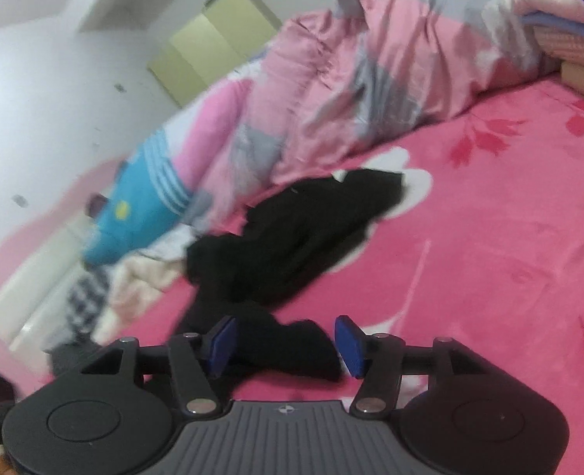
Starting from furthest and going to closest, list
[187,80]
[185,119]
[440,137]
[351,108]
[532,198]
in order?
[187,80]
[185,119]
[351,108]
[440,137]
[532,198]

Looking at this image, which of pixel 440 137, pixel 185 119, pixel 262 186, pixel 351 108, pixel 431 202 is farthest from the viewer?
pixel 185 119

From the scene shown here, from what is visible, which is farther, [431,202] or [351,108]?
[351,108]

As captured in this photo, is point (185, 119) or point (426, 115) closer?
point (426, 115)

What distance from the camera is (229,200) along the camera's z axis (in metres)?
0.65

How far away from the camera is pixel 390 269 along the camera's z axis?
0.23 m

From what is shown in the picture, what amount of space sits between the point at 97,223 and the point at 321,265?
811 mm

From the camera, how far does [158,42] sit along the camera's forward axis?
2.11 meters

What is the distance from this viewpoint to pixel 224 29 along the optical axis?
1703 mm

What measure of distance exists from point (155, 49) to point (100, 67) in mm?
776

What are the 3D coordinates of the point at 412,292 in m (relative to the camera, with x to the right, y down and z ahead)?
(0.085, 0.038, 0.190)

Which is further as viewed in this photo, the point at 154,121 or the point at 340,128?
the point at 154,121

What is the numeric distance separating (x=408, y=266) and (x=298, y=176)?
1.356 feet

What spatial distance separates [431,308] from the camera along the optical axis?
16.6 cm

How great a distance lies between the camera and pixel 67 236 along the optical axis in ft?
3.48

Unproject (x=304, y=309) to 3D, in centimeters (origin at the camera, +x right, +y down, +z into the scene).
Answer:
(1.1, 6.4, 25.4)

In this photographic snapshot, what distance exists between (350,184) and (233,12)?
2096mm

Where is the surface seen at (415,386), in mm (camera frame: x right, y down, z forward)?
(63, 75, 124)

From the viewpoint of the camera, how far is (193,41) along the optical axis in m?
1.75

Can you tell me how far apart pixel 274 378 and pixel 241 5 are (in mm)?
2291

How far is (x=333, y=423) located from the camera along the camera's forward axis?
0.165ft

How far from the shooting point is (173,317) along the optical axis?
445 mm

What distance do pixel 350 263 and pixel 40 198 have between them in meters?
1.50
